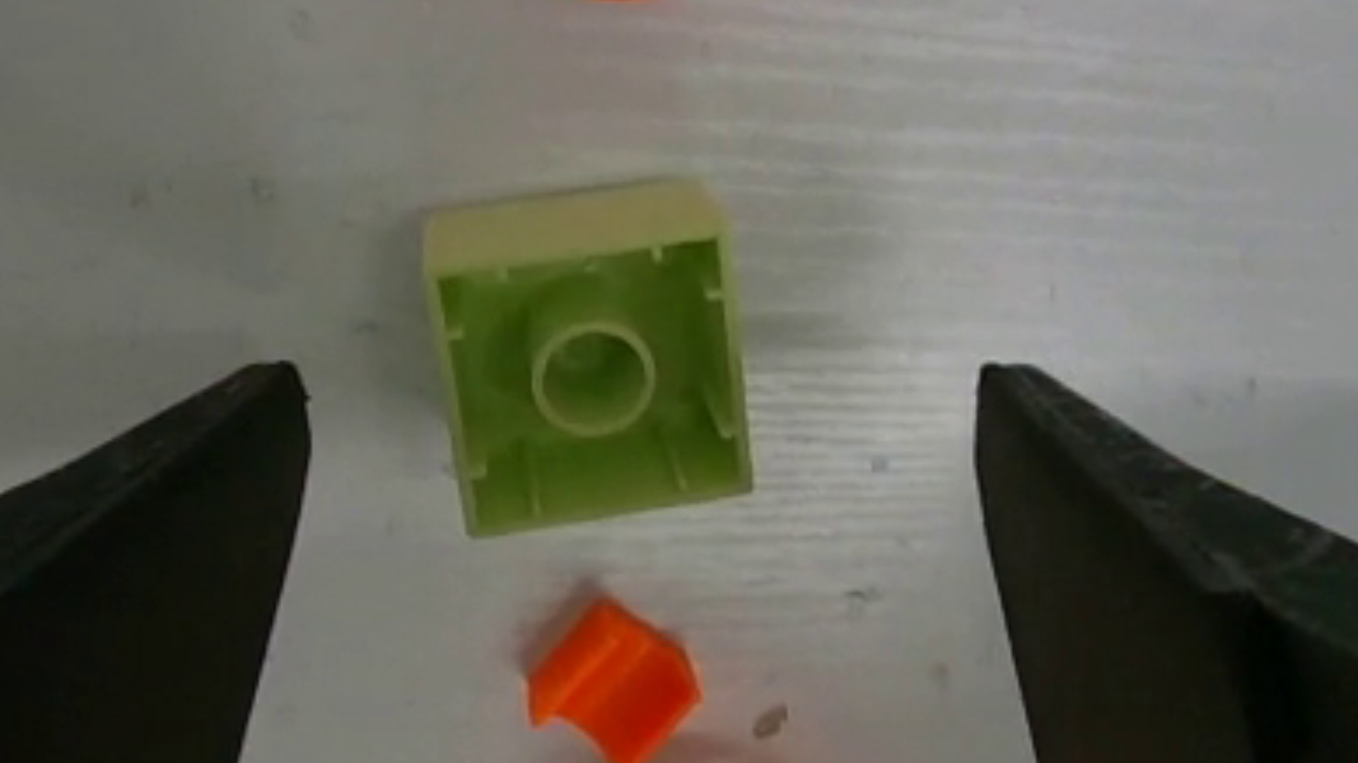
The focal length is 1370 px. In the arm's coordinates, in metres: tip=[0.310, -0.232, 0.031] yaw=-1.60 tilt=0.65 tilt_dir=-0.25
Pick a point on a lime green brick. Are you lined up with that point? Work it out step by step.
Lime green brick: pixel (586, 306)
Going straight down, the gripper lands at: (631, 396)
Offset right in the image: about -0.004 m
Offset up in the image: about 0.012 m
Image right, in the arm's axes = (cos(yaw), sin(yaw)) = (cos(-1.60), sin(-1.60)) = (-0.029, -1.000)
Image up, in the arm's axes = (-sin(yaw), cos(yaw)) = (1.000, -0.029)
Move = offset right * image right + offset up * image up = -0.004 * (-0.029, -1.000) + 0.012 * (1.000, -0.029) = (0.012, 0.004) m
New position = tip + move = (0.310, -0.232) + (0.012, 0.004) = (0.322, -0.228) m
Distance to move = sqrt(0.012^2 + 0.004^2) = 0.013 m
Lined up (within 0.02 m)? 0.013 < 0.02, so yes
